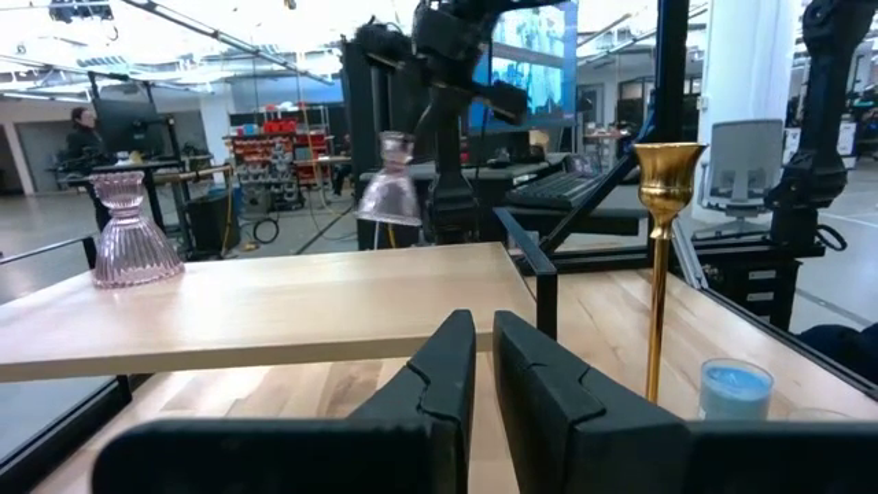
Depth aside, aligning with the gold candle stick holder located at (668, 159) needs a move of 4 in right and 1 in up.
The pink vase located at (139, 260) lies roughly 15 in from the fingertips.
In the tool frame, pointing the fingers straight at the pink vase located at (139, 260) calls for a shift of 11 in left and 3 in down.
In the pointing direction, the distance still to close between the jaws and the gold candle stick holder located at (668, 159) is 6 in.
